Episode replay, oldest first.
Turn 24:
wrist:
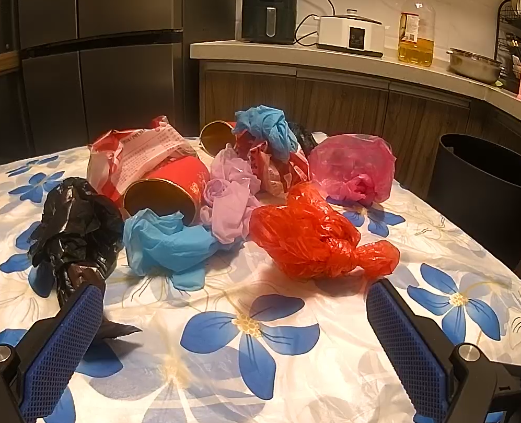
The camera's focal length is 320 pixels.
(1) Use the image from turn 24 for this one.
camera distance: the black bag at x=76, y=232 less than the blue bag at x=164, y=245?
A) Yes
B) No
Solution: A
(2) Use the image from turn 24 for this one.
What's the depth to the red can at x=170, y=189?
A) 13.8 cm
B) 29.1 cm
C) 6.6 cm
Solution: B
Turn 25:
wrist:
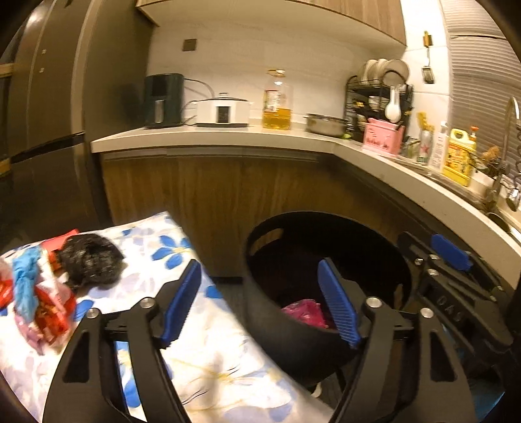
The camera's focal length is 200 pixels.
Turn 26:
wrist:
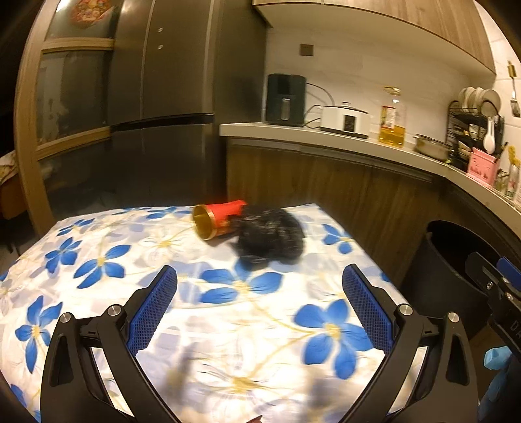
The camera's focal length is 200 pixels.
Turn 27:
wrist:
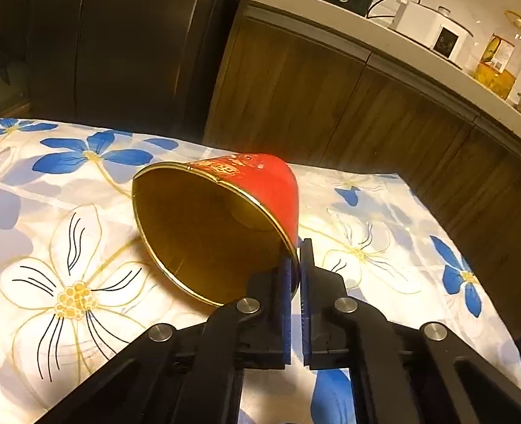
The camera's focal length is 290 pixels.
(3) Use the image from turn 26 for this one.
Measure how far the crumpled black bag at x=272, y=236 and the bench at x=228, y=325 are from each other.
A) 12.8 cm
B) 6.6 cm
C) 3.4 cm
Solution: A
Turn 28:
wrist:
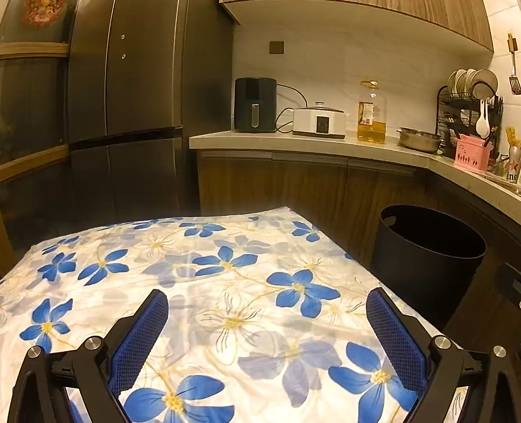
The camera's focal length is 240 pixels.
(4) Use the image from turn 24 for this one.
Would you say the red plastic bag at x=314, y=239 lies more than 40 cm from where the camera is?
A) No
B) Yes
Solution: A
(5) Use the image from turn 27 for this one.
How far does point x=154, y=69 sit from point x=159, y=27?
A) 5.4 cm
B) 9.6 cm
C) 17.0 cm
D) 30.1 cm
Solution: B
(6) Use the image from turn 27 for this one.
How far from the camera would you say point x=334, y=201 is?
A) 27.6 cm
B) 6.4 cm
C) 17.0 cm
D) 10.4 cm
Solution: A
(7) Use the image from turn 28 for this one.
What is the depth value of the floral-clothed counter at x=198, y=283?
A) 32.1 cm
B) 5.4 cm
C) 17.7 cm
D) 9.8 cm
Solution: A
